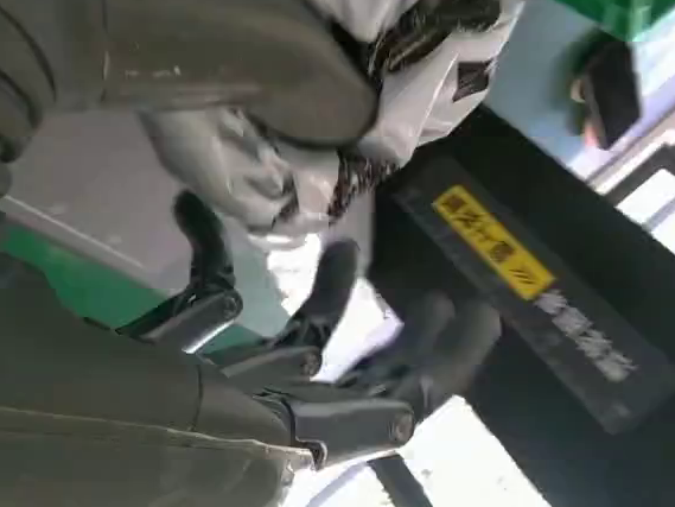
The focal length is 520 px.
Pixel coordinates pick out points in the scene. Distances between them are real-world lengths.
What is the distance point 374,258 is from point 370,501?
2832 mm

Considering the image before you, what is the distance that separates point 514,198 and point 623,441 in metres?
0.156

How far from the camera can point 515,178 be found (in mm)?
335

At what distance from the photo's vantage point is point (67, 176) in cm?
33.1

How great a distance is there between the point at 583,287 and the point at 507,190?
0.082 meters

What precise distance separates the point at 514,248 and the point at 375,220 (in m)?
0.099

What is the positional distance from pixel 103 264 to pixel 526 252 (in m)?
0.314

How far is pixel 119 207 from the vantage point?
0.369m

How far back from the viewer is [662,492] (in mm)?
234

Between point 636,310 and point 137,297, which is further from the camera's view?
point 137,297

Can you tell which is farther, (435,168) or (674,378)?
(435,168)

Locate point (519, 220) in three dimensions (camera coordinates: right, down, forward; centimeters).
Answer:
(11.7, -2.1, 32.3)

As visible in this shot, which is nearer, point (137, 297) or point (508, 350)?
point (508, 350)

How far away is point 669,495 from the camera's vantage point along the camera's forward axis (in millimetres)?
232

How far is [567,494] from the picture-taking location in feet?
0.816

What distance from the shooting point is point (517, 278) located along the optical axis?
12.10 inches

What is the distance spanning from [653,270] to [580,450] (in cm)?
10.9

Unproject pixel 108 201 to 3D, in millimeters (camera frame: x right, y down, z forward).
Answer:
(-157, -36, 361)

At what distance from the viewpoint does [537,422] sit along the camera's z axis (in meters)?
0.269

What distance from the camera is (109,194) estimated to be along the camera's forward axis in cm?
35.7

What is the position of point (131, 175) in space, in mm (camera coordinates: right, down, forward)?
(-139, -53, 354)
